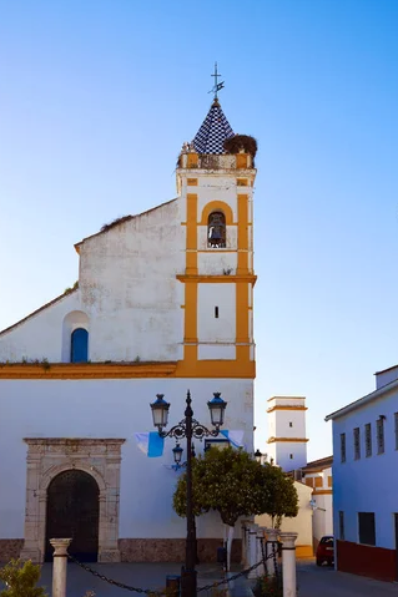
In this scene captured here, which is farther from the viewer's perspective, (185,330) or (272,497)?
(185,330)

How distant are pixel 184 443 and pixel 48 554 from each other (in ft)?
16.8

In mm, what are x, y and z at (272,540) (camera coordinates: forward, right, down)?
(13528, 1289, 4241)

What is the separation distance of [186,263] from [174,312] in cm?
163

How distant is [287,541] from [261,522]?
109 ft

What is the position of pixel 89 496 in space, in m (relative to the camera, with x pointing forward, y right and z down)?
(23.46, -3.32, 6.00)

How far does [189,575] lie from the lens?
37.2 feet

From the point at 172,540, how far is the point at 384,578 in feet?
20.1

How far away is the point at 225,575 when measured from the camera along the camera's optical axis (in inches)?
723

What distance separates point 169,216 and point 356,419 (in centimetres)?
916

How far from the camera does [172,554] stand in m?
22.6

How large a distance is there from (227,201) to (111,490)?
9877mm

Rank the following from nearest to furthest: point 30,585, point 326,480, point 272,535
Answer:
point 30,585, point 272,535, point 326,480

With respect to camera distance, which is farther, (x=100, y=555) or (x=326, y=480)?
(x=326, y=480)

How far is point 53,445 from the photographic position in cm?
2350

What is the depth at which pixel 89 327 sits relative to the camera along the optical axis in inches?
971

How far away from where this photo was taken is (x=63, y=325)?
81.1ft

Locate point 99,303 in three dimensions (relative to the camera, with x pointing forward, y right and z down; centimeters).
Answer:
(2482, -317, 16)

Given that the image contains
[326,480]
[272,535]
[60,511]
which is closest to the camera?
[272,535]

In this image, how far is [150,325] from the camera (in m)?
24.6

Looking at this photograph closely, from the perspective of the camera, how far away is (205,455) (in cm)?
2120

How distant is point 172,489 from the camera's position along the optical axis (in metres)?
23.1
